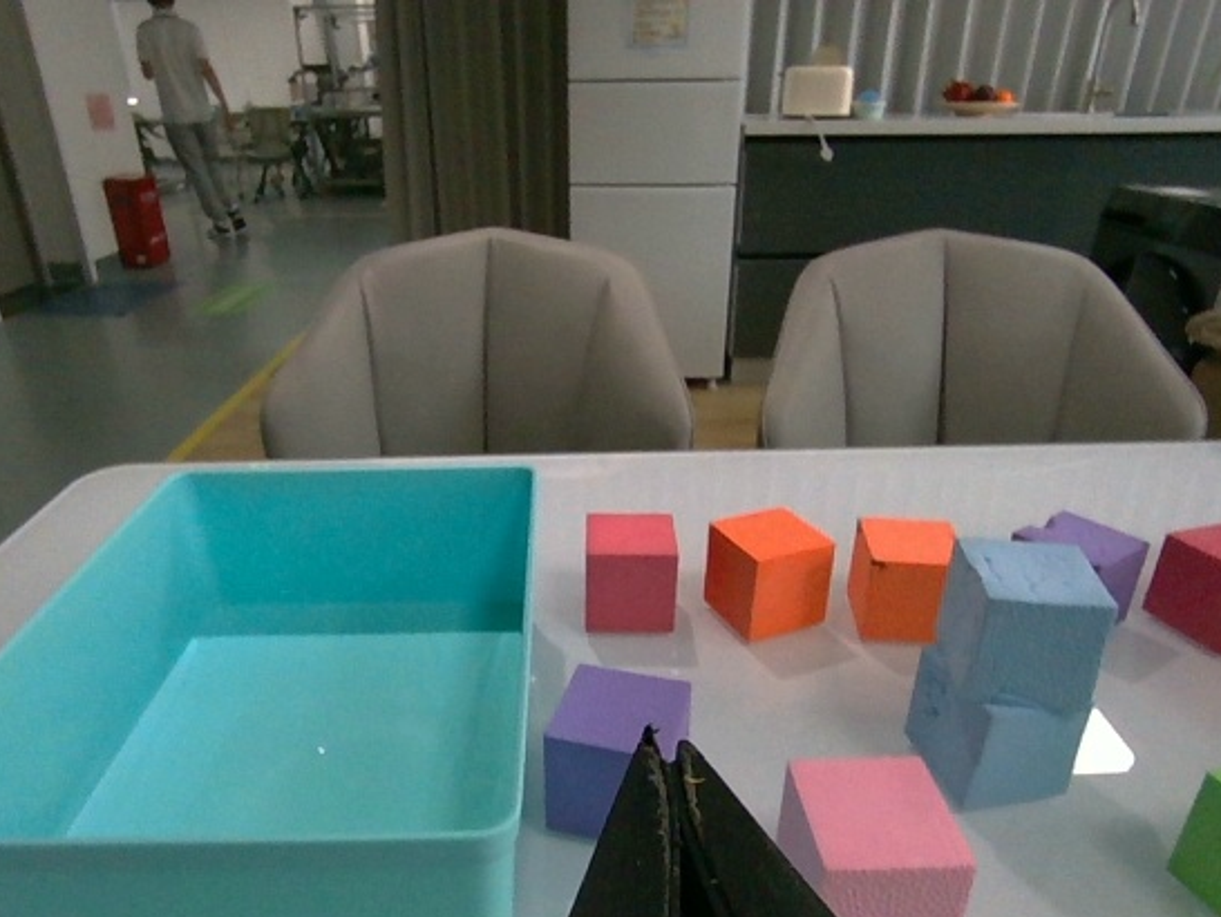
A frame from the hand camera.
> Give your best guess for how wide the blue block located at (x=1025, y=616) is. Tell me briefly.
The blue block located at (x=1025, y=616): about 7.5 cm.
